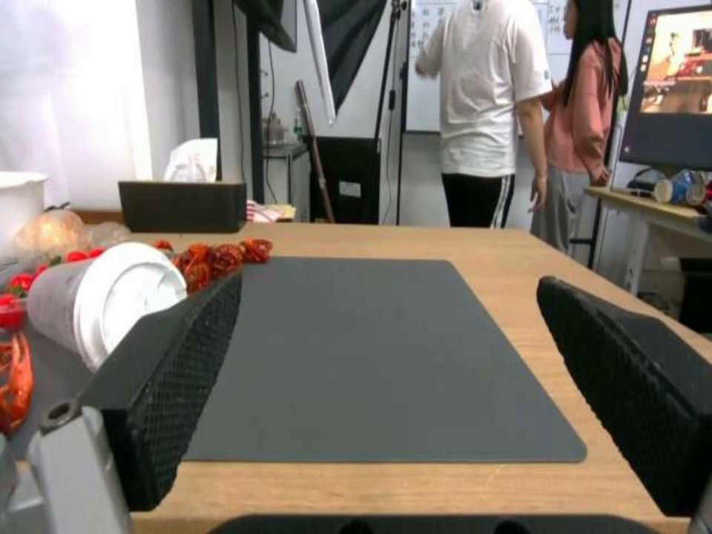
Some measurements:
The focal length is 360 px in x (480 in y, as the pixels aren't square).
**Question:** Does the bare mat at x=371, y=356 lie farther from the camera than pixel x=602, y=36? (Y/N)
**Answer:** N

**Question:** Say whether pixel x=452, y=202 is located less than 170 inches from the camera that shot this. (Y/N)
**Answer:** Y

**Question:** From where this photo was taken, how far away is pixel x=389, y=492?
**Answer:** Roughly 8.8 inches from the viewpoint.

**Question:** From the camera's point of view, how much farther is pixel x=423, y=173 than pixel x=284, y=233?
**Answer:** Close to 83.2 inches.

**Question:** Can you measure pixel x=279, y=492 to the bare mat at x=371, y=356?
**Answer:** Somewhere around 6.0 inches.

**Question:** Tell me how far into the scene pixel x=245, y=328 sits, measured from the camera.
**Answer:** It's about 15.6 inches away.

**Question:** Guess how far pixel x=279, y=492 is from the lens.
**Answer:** Its depth is about 8.7 inches.

**Question:** So how far is pixel x=389, y=492 from pixel x=284, y=233?
**Answer:** About 23.1 inches, straight-line.

